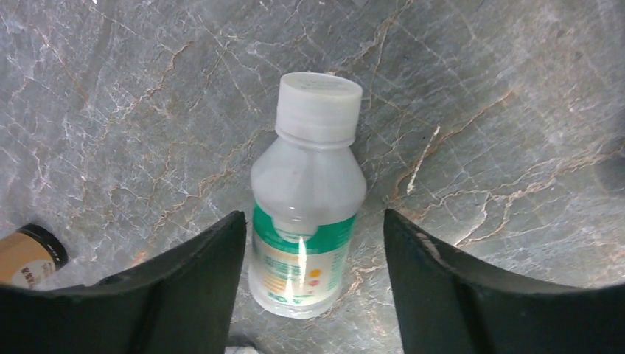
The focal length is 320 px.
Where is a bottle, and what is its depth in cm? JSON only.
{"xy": [309, 184], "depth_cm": 11.2}
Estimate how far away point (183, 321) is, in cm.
7.9
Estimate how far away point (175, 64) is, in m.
0.149
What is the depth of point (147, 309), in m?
0.062
